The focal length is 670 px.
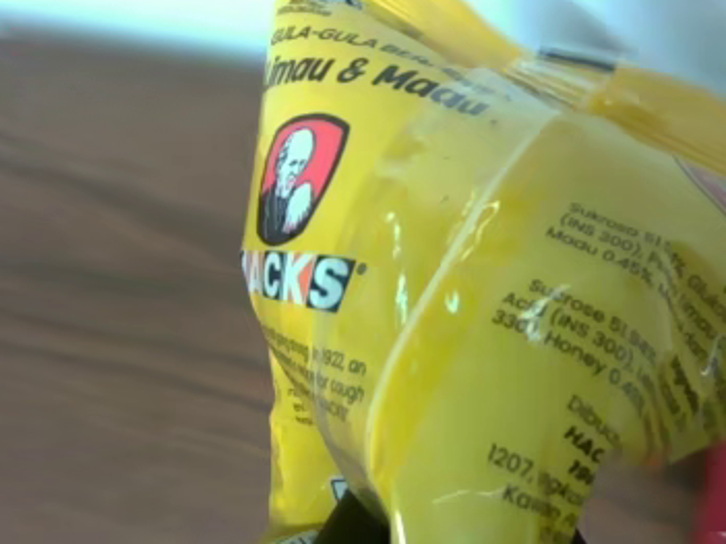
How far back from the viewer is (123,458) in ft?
0.975

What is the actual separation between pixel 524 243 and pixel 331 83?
0.034 meters

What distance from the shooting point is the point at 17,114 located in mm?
393

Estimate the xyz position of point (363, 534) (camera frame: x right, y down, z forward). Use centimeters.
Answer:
(0.0, 2.6, 6.9)

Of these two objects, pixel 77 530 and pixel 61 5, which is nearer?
pixel 77 530

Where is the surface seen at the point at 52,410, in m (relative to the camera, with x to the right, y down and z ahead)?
(-0.134, 0.060, 0.314)

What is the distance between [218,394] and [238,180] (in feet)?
0.345

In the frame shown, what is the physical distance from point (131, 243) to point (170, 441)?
101mm

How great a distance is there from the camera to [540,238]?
2.44 inches

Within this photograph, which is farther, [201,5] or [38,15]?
[38,15]

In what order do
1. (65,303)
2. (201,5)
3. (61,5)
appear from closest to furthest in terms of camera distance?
(65,303) → (201,5) → (61,5)

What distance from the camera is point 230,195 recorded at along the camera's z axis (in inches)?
13.24

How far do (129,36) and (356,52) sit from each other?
357 mm

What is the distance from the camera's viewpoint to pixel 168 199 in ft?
1.131

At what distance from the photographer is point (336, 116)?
79mm

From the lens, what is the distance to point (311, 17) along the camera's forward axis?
0.090 m

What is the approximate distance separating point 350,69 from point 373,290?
0.031m

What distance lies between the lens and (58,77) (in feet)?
1.301

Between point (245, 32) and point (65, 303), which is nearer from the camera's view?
point (65, 303)

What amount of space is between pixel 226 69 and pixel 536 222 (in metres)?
0.337

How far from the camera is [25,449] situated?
31.0 centimetres

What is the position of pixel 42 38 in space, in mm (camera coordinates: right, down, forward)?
(-187, -138, 414)

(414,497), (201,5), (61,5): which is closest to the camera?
(414,497)
